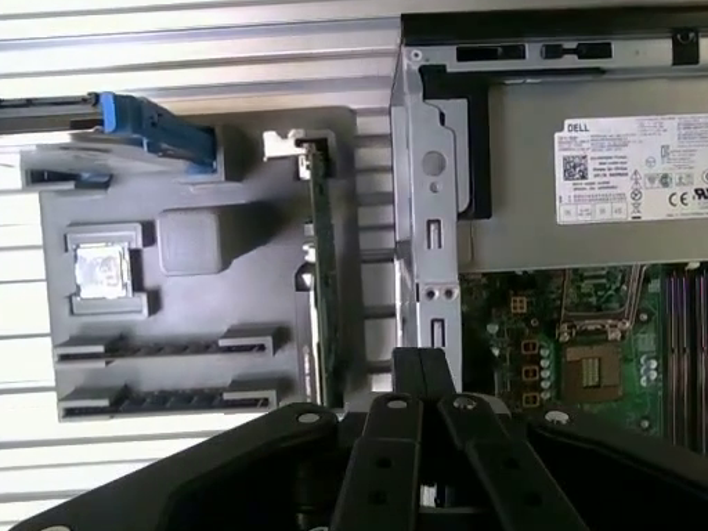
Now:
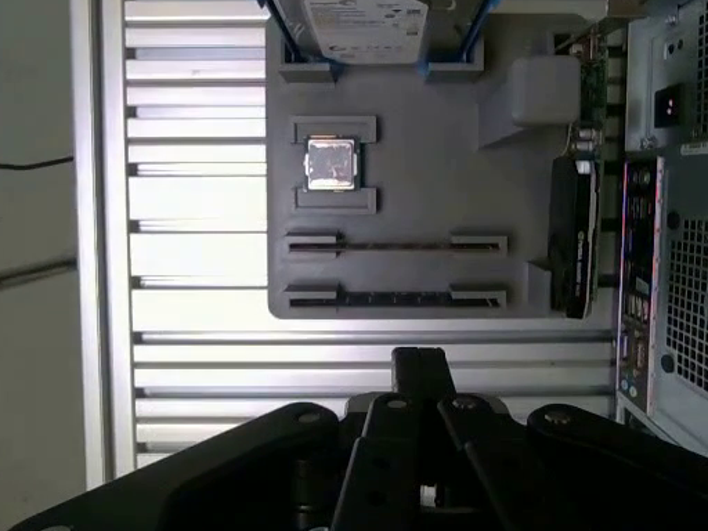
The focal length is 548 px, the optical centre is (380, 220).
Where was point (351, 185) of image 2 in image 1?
[123, 292]
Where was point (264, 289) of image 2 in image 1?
[54, 394]
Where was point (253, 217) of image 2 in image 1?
[40, 322]
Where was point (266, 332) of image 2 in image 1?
[56, 436]
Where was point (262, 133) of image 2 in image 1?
[40, 242]
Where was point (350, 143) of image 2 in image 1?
[118, 250]
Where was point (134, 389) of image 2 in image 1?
out of view
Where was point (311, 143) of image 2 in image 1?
[80, 253]
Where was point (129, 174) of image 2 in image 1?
out of view
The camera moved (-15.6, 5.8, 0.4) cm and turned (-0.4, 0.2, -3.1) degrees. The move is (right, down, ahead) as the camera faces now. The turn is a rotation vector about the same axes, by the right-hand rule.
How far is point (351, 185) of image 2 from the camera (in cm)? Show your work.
Same point in image 1: (123, 292)
Lens distortion: small
With the camera's turn undone = (123, 292) rotated by (0.4, -0.2, 3.1) degrees = (117, 274)
Shift in x = 117 - 351 = -234 px
Pixels from centre = 117 - 380 = -263 px
Depth = (focal length * move right - pixels from centre * move ahead) / shift = (548 * (-15.6) - (-263) * 0.4) / (-234) = (-8548.8 - (-105.2)) / (-234) = -8443.6 / (-234) = 36.1 cm
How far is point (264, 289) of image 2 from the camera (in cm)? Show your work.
Same point in image 1: (54, 394)
Lens distortion: small
With the camera's turn undone = (54, 394) rotated by (0.4, -0.2, 3.1) degrees = (43, 372)
Shift in x = 43 - 264 = -221 px
Pixels from centre = 43 - 380 = -337 px
Depth = (focal length * move right - pixels from centre * move ahead) / shift = (548 * (-15.6) - (-337) * 0.4) / (-221) = (-8548.8 - (-134.8)) / (-221) = -8414 / (-221) = 38.1 cm
